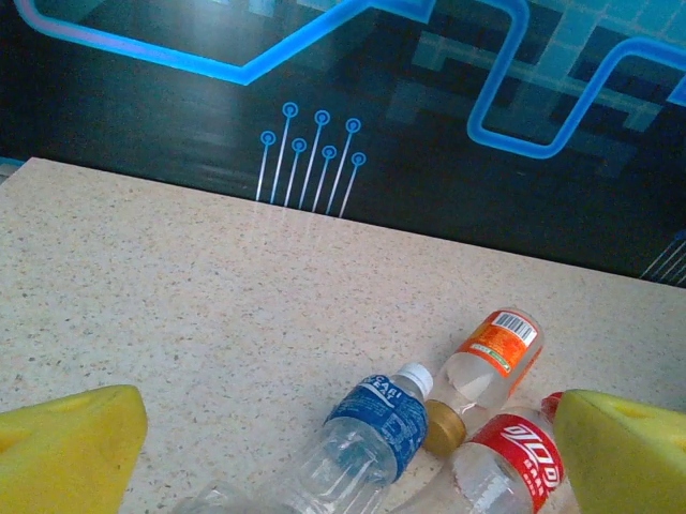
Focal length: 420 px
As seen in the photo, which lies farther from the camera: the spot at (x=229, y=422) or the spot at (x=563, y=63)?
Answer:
the spot at (x=563, y=63)
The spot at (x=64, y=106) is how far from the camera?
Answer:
17.6 inches
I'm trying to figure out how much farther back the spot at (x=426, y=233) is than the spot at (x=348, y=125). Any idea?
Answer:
4.1 inches
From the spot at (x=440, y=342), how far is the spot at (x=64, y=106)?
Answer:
18.6 inches
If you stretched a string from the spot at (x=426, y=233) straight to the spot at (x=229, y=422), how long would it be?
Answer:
14.8 inches
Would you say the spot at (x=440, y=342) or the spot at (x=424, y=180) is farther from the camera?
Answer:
the spot at (x=424, y=180)
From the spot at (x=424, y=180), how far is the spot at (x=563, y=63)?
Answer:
7.7 inches
